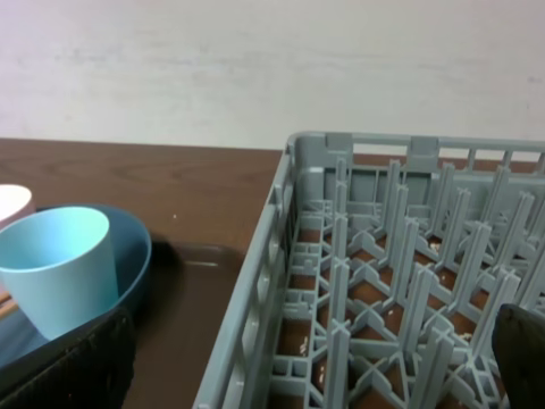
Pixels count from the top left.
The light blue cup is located 0.271 meters from the end effector's fingertips.
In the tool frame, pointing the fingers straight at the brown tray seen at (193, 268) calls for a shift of 0.112 meters to the left and 0.138 meters down.
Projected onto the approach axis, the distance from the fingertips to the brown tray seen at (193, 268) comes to 0.230 meters.
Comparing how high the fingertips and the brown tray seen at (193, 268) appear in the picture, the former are lower.
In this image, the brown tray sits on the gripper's left.
